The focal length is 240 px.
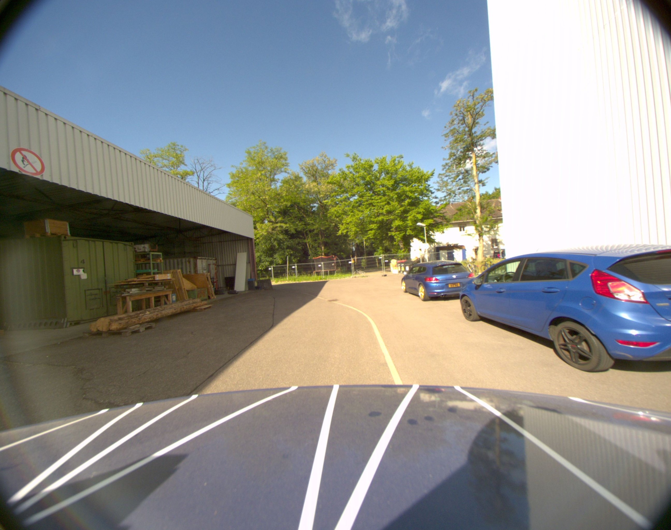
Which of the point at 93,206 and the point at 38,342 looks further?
the point at 93,206

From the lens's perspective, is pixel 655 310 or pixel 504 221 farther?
pixel 504 221

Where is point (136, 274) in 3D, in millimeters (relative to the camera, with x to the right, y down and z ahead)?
(-8441, 273, 9923)

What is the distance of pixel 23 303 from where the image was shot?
742 cm

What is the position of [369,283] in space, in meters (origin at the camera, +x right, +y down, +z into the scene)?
(2.41, 1.18, 17.35)

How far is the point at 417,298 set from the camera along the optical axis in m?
8.85

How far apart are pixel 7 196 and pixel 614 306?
672 inches

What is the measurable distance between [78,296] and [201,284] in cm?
473

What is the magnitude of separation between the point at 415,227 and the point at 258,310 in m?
22.0

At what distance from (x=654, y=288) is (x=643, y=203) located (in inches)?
193

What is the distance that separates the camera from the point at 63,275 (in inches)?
292

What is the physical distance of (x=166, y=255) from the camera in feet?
54.4

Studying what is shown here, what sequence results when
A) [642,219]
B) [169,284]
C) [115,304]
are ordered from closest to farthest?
1. [642,219]
2. [115,304]
3. [169,284]

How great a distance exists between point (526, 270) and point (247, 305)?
1011 cm

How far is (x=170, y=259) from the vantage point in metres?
16.7

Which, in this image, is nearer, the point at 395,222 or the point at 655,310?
the point at 655,310

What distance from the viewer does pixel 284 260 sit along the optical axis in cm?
2850

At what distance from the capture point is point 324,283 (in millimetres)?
20394

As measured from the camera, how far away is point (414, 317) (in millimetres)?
6979

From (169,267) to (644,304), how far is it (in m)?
19.3

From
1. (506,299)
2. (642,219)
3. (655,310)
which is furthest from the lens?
(642,219)

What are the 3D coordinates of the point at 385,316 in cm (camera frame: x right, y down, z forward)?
(153, 155, 747)

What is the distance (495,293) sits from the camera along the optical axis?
4.52 meters
